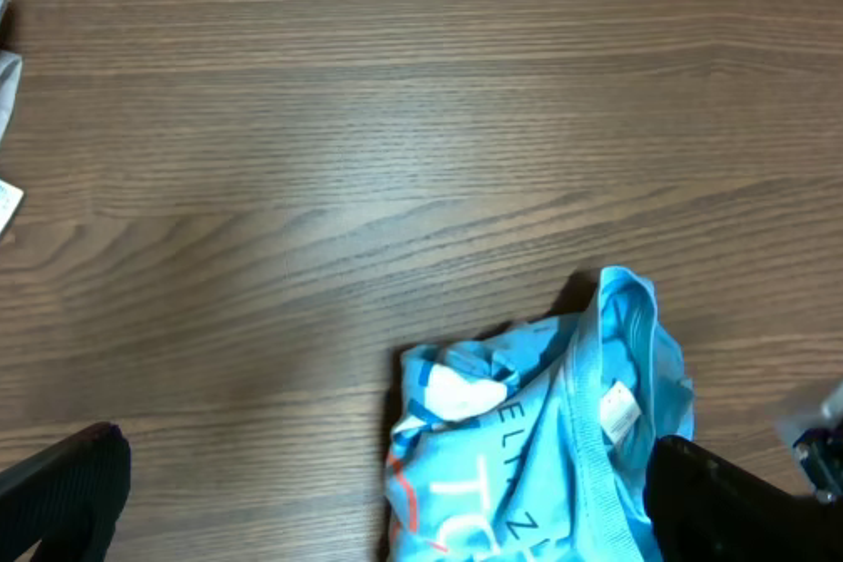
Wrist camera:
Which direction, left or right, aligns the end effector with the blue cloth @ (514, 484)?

The answer is right.

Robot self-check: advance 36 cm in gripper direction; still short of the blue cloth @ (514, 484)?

Nope.

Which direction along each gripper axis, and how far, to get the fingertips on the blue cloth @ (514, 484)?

The gripper should go 7.6 cm to the right, 19.8 cm down and 17.0 cm forward.

